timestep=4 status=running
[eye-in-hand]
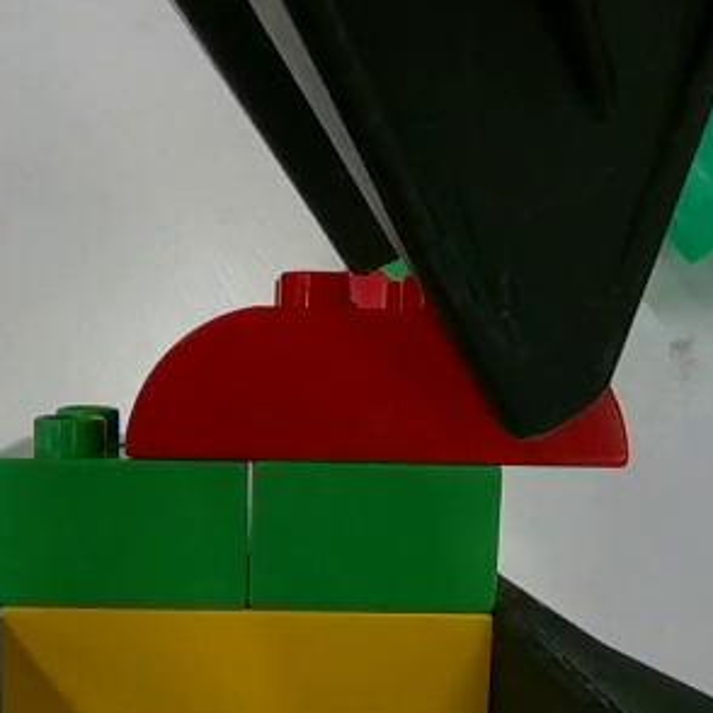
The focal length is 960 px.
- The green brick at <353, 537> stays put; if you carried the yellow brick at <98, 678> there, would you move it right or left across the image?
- Right
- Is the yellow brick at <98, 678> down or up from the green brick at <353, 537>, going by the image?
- Down
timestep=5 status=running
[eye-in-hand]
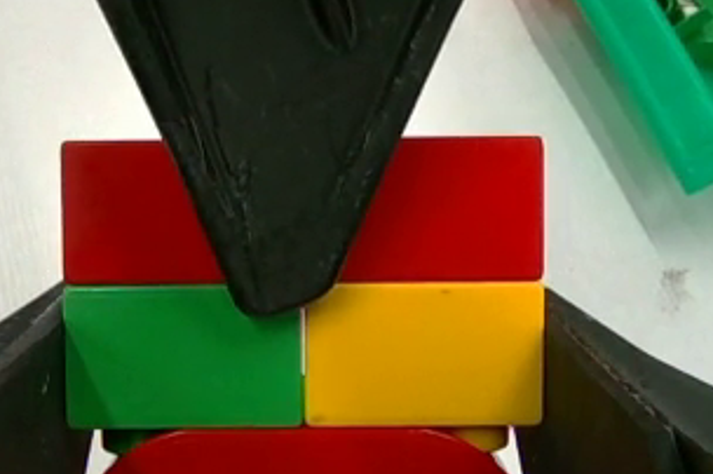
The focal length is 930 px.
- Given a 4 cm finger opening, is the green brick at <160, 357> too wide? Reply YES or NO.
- NO
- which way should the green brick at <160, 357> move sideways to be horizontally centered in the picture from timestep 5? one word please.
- Right
